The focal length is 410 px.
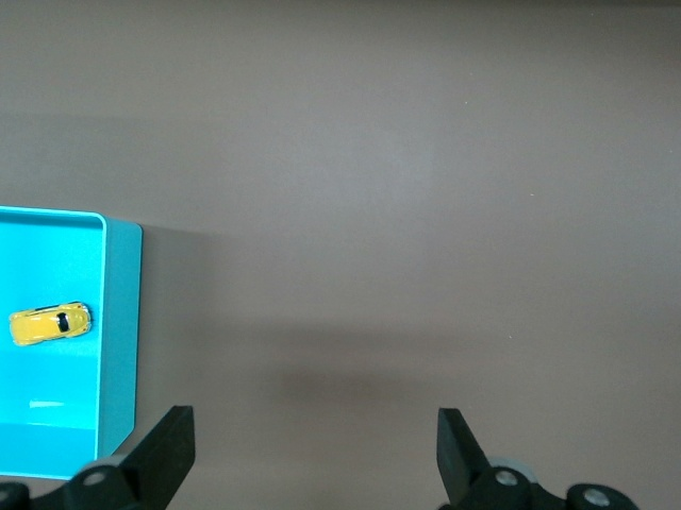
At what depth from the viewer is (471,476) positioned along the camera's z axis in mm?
112

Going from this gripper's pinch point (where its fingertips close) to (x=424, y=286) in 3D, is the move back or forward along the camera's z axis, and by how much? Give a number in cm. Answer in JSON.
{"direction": "forward", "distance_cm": 40.4}

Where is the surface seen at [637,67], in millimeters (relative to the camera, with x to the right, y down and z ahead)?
(391, -256, 544)

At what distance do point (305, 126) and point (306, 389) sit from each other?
0.364 metres

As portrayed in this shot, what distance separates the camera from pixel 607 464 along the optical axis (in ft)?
1.892

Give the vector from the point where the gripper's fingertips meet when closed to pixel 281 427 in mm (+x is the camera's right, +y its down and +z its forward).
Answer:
(-78, 177, 420)

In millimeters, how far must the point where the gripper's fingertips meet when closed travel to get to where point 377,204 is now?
425

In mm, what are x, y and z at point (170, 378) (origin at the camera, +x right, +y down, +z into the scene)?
(-246, 170, 584)

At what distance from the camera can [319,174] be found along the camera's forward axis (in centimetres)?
56.2

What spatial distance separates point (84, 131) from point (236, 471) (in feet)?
1.724

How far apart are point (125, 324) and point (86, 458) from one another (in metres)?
0.182

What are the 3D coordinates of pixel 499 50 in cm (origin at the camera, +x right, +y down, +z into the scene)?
(20.8, -28.0, 54.7)

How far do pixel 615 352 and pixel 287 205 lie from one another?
497mm

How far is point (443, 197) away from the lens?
1.838ft

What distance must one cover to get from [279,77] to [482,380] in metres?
0.503

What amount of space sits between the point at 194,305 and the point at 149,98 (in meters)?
0.292

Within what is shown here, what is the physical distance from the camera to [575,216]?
557mm

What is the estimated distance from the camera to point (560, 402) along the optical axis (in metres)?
0.573

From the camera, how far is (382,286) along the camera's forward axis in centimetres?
56.9

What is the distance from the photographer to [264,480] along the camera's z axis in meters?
0.590

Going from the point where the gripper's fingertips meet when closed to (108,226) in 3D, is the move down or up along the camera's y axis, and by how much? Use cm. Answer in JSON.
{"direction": "up", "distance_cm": 10.1}

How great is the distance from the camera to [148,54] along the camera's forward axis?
1.830 feet
